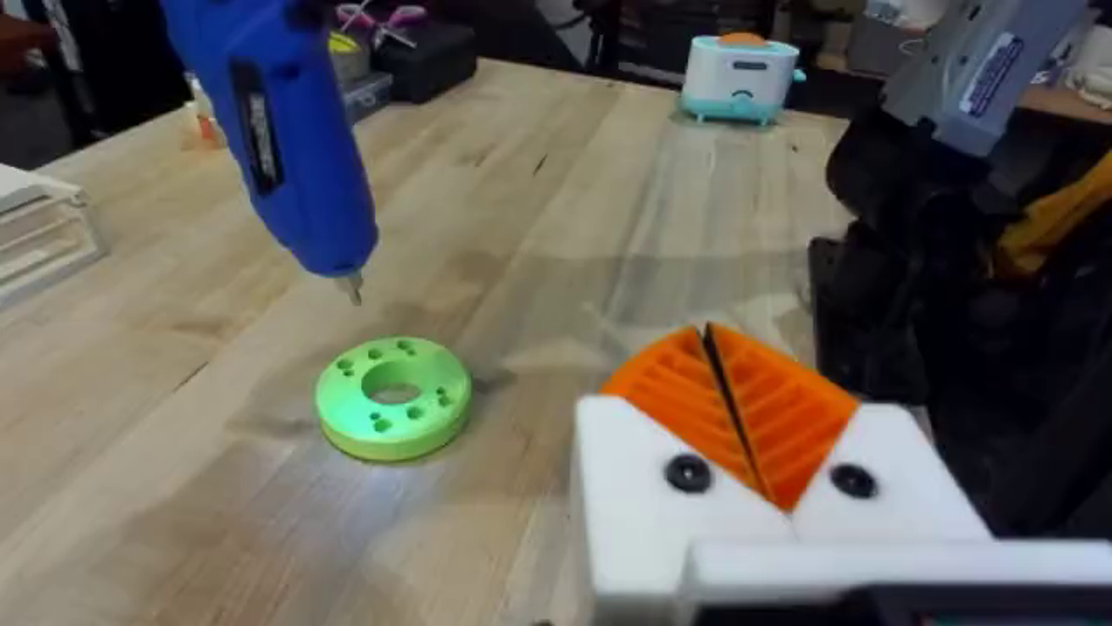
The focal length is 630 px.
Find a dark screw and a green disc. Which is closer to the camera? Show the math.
Dark screw: at (688, 477), depth ≈ 12.0 cm
Green disc: at (395, 383), depth ≈ 38.7 cm
Comparison: 12.0 < 38.7
Answer: dark screw
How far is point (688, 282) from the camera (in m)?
0.516
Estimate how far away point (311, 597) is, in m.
0.284
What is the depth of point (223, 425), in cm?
35.9
